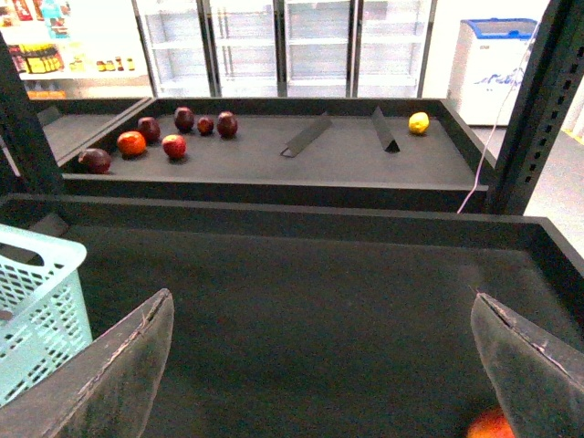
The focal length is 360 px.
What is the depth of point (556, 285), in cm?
64.6
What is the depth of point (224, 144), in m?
1.226
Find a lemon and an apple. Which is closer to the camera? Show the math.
Lemon: at (418, 123), depth ≈ 124.8 cm
Apple: at (173, 143), depth ≈ 113.0 cm
Compare the depths: 113.0 < 124.8
Closer to the camera: apple
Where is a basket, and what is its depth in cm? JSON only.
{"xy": [47, 330], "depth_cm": 44.3}
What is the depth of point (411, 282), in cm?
67.5
